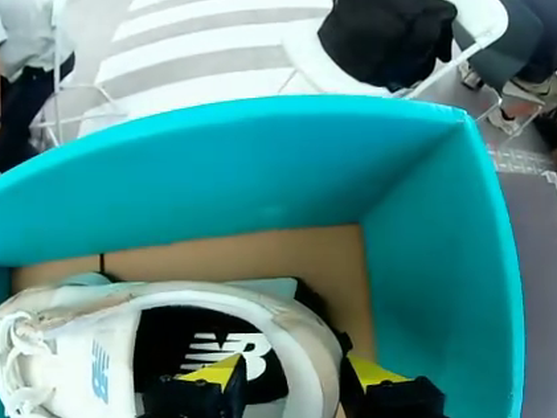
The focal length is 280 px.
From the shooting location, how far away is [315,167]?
0.373 ft

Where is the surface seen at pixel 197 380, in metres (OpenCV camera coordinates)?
(-0.028, 0.055, 0.077)

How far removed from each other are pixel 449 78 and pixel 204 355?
1821 millimetres

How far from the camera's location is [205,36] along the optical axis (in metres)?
1.36

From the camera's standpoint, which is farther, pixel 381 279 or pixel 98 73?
pixel 98 73

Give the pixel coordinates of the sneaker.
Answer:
[106, 357]

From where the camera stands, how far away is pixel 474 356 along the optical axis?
0.245ft

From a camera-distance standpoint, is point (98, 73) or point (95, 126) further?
point (98, 73)

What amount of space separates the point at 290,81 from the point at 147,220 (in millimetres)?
1194

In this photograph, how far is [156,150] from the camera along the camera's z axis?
85mm

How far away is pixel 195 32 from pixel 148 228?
1.69 meters

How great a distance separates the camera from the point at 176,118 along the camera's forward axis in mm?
77

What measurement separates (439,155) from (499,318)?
66 millimetres

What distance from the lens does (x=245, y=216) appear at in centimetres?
16.5

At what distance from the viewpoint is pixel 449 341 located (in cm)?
9.3

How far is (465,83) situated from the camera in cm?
129.7

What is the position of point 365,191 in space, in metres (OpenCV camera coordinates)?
(0.046, -0.010, 0.144)

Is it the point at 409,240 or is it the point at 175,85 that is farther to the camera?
the point at 175,85
